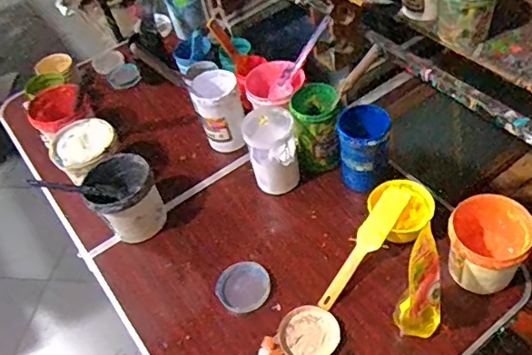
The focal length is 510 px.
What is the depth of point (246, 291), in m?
0.894
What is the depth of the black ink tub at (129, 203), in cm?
98.3
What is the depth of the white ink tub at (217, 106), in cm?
109.4
